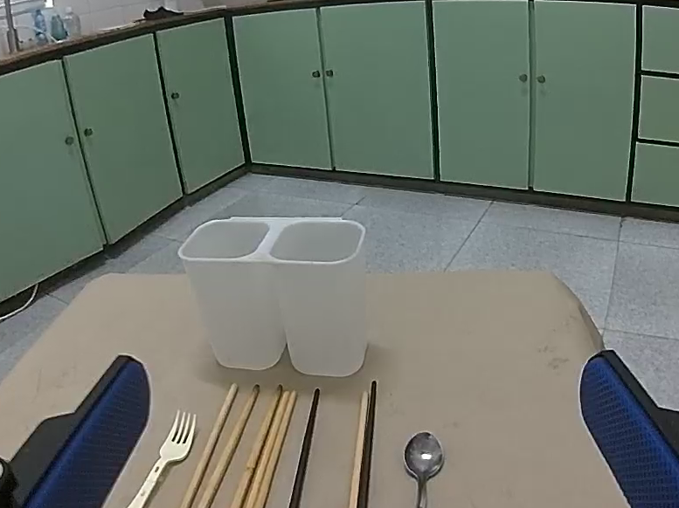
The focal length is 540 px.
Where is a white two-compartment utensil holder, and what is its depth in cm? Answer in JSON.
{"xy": [274, 284], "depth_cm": 42.3}
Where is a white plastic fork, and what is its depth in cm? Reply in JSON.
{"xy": [182, 434], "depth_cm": 39.3}
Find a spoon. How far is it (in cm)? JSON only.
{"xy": [425, 457], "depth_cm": 35.7}
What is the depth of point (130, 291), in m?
0.613
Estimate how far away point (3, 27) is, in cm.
176.1
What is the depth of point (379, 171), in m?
2.216
